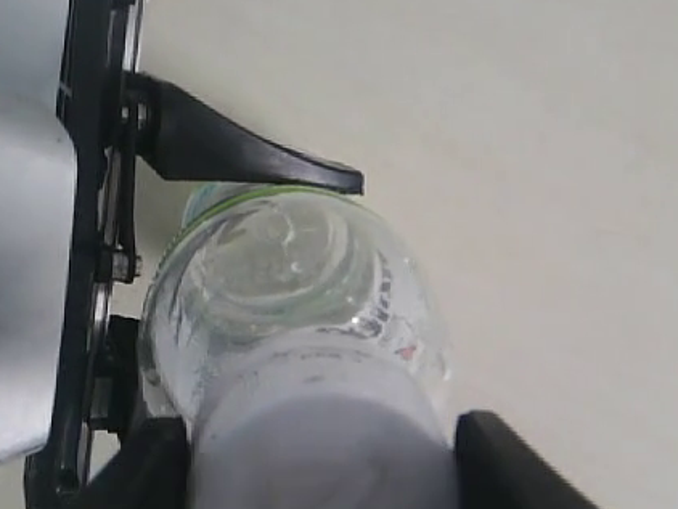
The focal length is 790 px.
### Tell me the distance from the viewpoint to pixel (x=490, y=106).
roughly 13.1 inches

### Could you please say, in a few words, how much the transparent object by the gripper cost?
Sorry, I can't tell its price

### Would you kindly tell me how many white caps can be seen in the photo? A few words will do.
Just one

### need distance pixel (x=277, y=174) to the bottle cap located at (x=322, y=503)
roughly 5.3 inches

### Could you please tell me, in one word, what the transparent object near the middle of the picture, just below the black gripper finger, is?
Bottle

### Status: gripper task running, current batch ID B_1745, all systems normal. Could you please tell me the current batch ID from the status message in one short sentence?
The current batch ID is B_1745.

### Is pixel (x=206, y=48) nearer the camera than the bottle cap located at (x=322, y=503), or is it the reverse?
the bottle cap located at (x=322, y=503)

